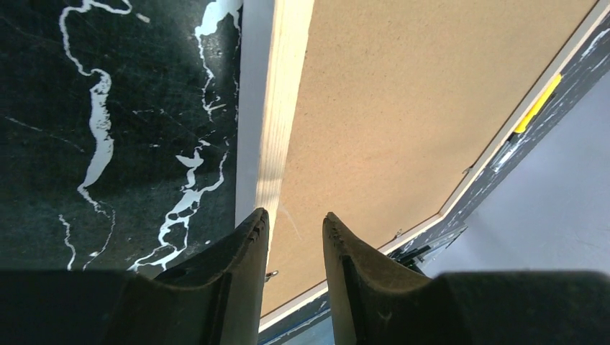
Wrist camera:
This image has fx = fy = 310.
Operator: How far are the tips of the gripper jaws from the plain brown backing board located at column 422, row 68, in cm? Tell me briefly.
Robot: Close to 11.6 cm.
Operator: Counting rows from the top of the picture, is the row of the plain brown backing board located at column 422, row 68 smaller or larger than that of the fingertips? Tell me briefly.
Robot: The row number is smaller for the plain brown backing board located at column 422, row 68.
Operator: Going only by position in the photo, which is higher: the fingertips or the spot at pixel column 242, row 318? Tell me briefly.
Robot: In the photo, the fingertips appear higher than the spot at pixel column 242, row 318.
